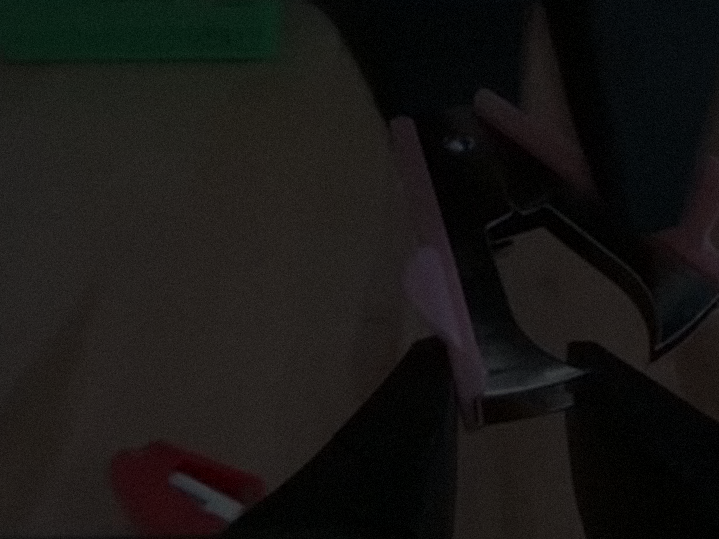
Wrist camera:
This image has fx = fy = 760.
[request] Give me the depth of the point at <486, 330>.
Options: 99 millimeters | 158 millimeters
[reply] 99 millimeters
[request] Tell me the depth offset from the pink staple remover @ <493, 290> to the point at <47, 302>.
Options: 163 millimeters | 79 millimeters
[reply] 163 millimeters
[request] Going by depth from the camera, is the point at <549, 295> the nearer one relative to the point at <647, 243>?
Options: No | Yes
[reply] No
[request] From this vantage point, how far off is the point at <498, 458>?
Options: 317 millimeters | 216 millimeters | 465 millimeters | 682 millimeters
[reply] 216 millimeters
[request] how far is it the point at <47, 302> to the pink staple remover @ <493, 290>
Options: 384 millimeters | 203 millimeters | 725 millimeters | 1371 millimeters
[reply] 203 millimeters
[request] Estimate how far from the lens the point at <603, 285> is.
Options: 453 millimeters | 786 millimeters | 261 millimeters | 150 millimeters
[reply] 261 millimeters
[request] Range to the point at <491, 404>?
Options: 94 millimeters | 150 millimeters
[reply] 94 millimeters
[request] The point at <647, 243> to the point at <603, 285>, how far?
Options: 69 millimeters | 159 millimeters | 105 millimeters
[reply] 159 millimeters
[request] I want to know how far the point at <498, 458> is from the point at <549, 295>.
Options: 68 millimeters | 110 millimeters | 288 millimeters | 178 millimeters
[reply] 68 millimeters
